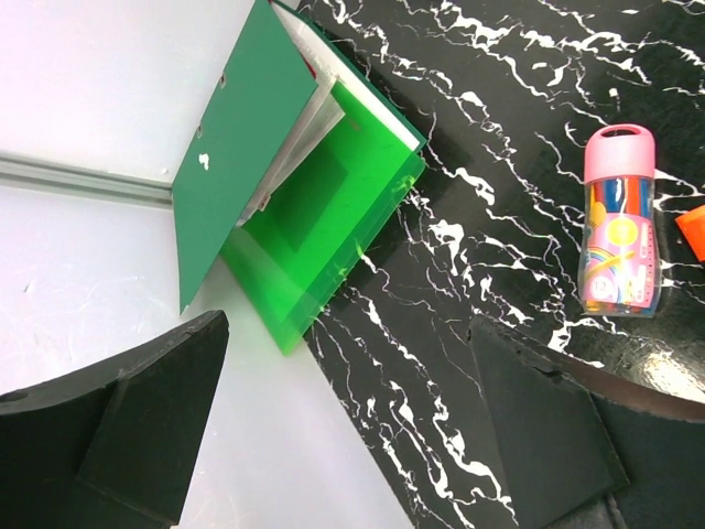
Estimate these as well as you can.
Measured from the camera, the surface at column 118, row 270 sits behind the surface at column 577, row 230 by 0.19 m.
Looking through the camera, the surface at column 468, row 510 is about 0.39 m away.
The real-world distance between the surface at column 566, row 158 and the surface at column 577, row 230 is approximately 0.06 m.
